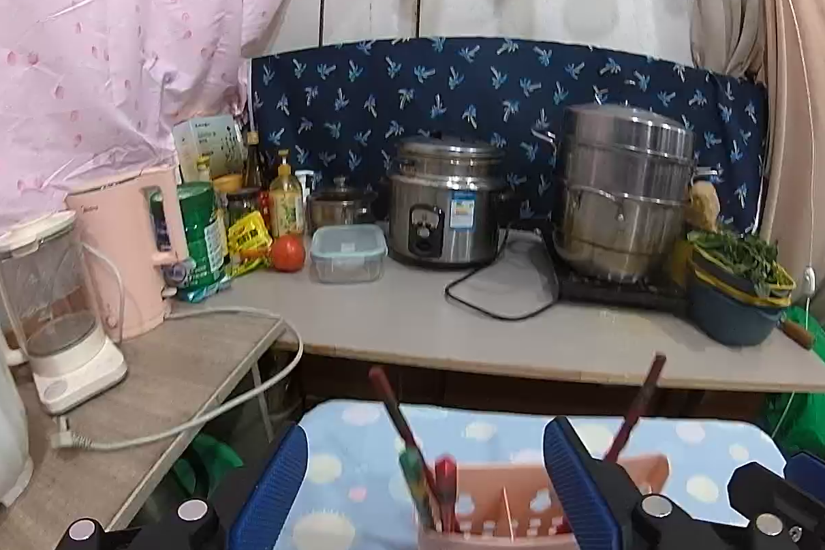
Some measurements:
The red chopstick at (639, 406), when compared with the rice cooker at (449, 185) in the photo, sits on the right.
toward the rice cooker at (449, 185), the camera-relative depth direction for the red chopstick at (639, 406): farther
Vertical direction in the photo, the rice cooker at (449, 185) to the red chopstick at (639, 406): down.
